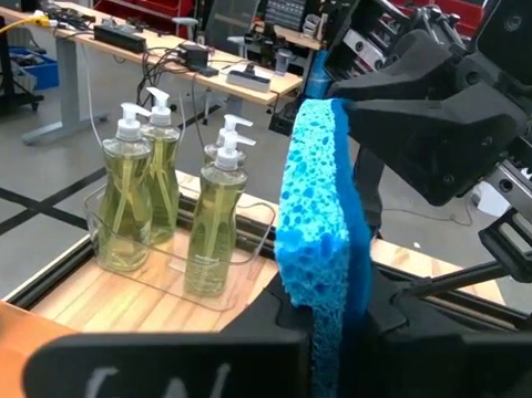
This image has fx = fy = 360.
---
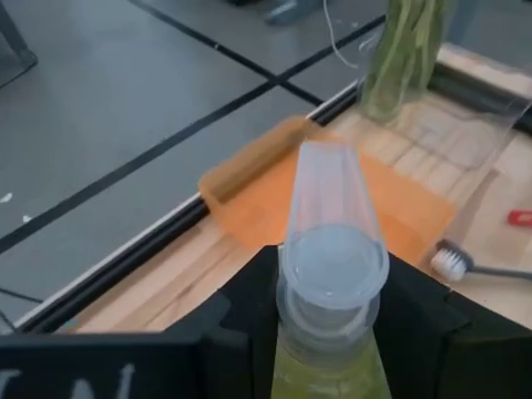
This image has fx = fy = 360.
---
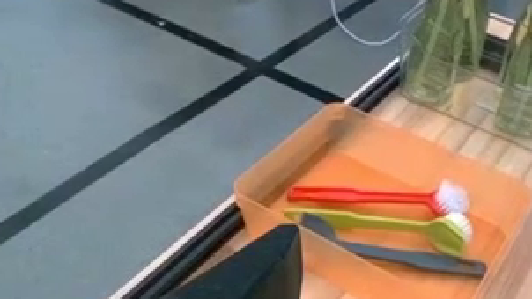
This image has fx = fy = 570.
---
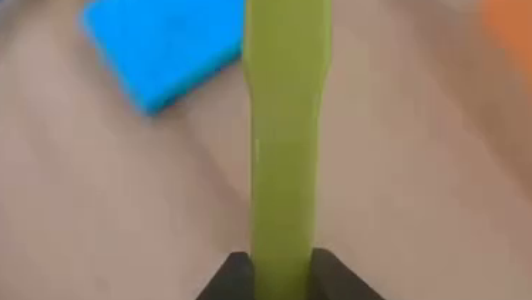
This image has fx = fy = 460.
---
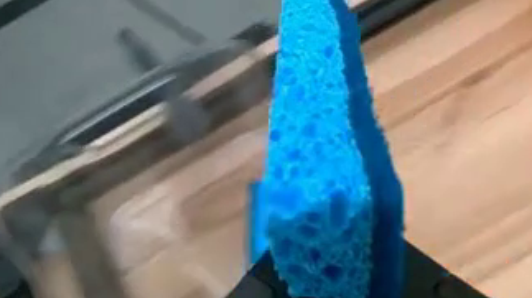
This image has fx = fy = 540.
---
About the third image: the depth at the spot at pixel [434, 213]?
The distance between the camera and the spot at pixel [434, 213] comes out to 58.7 cm.
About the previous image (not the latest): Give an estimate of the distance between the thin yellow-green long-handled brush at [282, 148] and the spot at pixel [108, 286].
Measured in 3D, the distance from the thin yellow-green long-handled brush at [282, 148] to the spot at pixel [108, 286] is 14.7 cm.
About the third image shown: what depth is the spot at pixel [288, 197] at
The distance between the lens and the spot at pixel [288, 197] is 63.9 cm.
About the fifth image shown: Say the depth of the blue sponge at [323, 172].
The blue sponge at [323, 172] sits 7.0 cm from the camera.
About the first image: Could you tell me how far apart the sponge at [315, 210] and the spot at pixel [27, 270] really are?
Measured point to point, the sponge at [315, 210] and the spot at pixel [27, 270] are 182.9 cm apart.
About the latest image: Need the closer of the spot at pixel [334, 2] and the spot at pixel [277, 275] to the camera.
In the depth comparison of the spot at pixel [334, 2] and the spot at pixel [277, 275], the closer one is the spot at pixel [277, 275].
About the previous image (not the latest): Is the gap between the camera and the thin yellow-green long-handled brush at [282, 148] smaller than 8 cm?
no
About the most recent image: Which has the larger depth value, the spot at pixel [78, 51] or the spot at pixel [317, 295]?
Comparing how far the spot at pixel [78, 51] and the spot at pixel [317, 295] are from the camera, the farther is the spot at pixel [78, 51].
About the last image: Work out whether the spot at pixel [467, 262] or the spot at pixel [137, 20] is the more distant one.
When the spot at pixel [467, 262] and the spot at pixel [137, 20] are compared by camera distance, the farther is the spot at pixel [137, 20].
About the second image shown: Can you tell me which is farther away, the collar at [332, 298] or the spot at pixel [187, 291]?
As for the collar at [332, 298] and the spot at pixel [187, 291], the farther away is the spot at pixel [187, 291].
